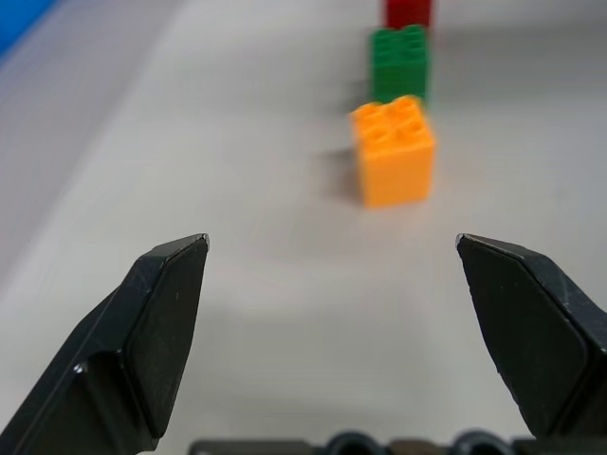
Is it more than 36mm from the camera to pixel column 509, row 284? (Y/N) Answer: Y.
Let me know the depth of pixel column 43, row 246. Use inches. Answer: 8.3in.
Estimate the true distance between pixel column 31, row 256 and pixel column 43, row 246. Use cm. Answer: 0.8cm.
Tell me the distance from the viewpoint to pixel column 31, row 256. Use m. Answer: 0.209m.
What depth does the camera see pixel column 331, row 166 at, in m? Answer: 0.202m.
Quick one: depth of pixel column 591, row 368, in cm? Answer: 6.1cm.
